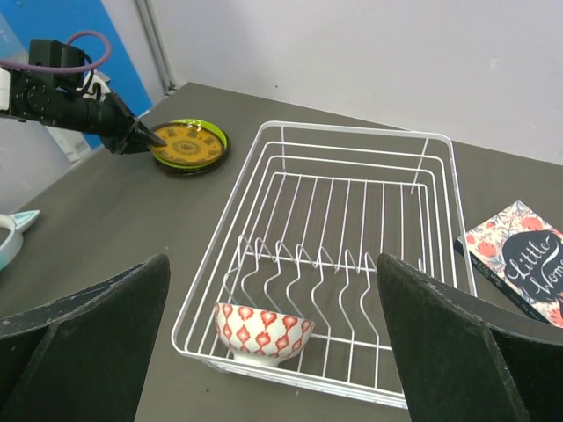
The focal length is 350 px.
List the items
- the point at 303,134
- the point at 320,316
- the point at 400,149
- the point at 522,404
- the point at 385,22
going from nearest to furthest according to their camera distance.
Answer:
the point at 522,404 → the point at 320,316 → the point at 385,22 → the point at 400,149 → the point at 303,134

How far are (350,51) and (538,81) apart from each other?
334mm

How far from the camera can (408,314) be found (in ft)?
0.37

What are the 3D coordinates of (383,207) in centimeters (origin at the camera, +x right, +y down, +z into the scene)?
(17.7, -1.0, 59.9)

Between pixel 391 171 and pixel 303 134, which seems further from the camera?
pixel 303 134

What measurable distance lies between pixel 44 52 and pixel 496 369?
61.8 centimetres

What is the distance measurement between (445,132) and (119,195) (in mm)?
672

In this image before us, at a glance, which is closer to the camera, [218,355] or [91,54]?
[218,355]

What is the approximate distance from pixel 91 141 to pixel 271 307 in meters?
0.60

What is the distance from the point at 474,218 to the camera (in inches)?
22.57

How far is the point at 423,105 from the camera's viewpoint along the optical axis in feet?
2.29

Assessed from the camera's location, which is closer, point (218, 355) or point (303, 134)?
point (218, 355)

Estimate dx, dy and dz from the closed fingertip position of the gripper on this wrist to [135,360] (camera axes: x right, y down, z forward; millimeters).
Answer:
(-44, 28, -36)

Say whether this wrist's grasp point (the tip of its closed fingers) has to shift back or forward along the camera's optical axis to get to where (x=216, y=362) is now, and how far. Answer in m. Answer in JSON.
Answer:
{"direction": "forward", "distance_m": 0.215}

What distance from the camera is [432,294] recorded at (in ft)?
0.32

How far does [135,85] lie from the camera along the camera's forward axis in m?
0.85

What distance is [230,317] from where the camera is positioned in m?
0.35

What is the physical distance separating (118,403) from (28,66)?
50.4 cm

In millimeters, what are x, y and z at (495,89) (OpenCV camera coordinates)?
(386, -225, 615)

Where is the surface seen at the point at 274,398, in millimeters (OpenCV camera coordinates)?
(-9, 221, 410)

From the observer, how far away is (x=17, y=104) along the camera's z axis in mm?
428

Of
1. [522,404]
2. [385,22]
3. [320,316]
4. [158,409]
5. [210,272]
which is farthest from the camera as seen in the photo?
[385,22]

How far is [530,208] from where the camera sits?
0.58 metres

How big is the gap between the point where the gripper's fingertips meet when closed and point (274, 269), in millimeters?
385

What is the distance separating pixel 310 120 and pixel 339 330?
0.50 m

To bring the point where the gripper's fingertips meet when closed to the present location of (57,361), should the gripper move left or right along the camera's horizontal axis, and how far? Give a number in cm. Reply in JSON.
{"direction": "left", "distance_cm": 4.4}

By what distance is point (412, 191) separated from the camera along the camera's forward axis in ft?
2.05
